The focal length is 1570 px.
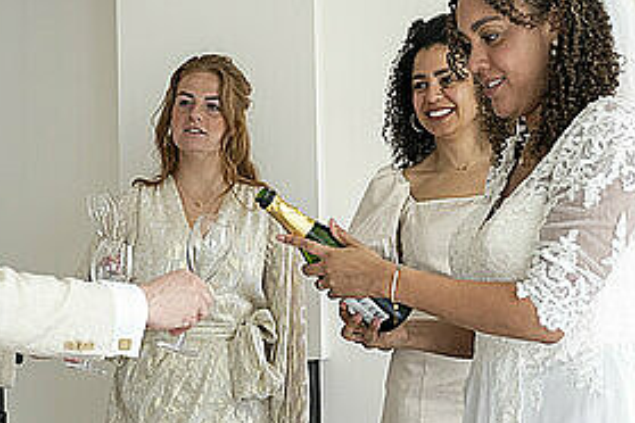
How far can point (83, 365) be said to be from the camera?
8.32ft

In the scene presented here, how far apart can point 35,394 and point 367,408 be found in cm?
101

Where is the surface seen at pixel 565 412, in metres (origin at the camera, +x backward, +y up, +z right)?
(-2.64, -0.34, 0.42)

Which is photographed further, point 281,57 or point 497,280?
point 281,57

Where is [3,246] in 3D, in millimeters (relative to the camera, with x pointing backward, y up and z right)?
(-4713, -106, -945)

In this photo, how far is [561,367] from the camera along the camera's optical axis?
2.67m

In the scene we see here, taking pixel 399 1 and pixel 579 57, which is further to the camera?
pixel 399 1

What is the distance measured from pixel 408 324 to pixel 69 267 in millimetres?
1764

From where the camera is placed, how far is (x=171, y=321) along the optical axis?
8.05 feet

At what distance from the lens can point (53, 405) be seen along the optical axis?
470cm

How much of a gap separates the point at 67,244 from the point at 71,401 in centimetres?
47

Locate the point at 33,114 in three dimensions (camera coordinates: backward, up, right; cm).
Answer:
(-475, 29, -86)

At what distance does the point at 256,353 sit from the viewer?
380 cm

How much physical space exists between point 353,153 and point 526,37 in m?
1.92

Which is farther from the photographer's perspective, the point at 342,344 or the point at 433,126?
the point at 342,344

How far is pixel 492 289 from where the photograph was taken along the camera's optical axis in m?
2.62

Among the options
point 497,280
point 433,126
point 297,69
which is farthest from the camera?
point 297,69

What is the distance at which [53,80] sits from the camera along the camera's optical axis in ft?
15.6

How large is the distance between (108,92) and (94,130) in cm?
12

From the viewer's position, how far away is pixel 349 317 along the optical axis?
308 cm

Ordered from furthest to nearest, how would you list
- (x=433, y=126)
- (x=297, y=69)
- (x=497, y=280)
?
(x=297, y=69), (x=433, y=126), (x=497, y=280)

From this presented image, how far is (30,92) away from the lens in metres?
4.76

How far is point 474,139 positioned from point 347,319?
86 cm
